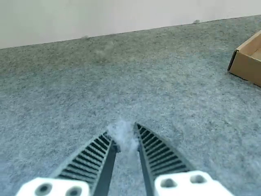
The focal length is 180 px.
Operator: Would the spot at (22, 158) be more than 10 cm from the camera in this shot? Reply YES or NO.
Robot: YES.
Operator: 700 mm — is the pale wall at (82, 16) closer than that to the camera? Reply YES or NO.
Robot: YES.
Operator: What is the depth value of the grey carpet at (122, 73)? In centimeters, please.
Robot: 32.6 cm.
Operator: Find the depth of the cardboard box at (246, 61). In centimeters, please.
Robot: 27.1 cm.
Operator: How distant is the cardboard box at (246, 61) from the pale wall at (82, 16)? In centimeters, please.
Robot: 32.5 cm.
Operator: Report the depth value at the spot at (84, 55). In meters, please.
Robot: 0.381 m.
